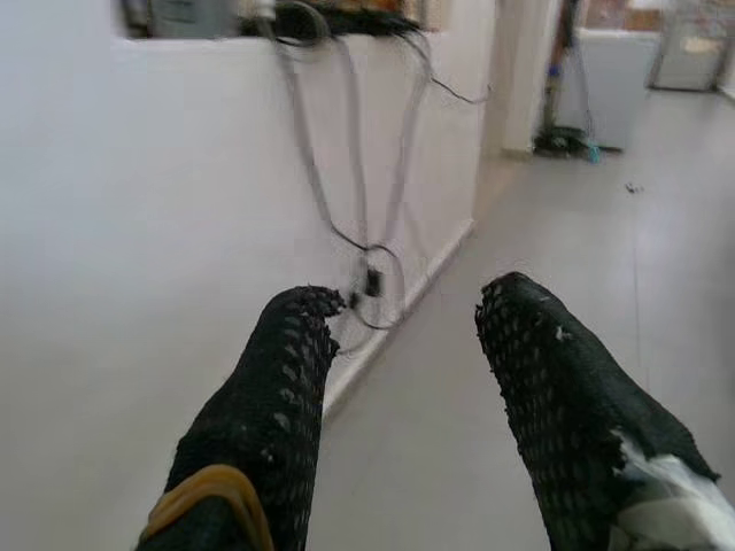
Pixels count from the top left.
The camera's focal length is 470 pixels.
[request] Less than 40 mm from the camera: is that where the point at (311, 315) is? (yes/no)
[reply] no
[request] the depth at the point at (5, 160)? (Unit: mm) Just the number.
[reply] 372
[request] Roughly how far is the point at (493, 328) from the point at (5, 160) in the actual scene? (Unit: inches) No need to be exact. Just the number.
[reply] 17
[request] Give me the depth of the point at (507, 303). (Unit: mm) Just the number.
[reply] 90
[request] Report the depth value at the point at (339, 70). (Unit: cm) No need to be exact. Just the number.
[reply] 76
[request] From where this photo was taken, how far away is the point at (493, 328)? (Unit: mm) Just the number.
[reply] 94
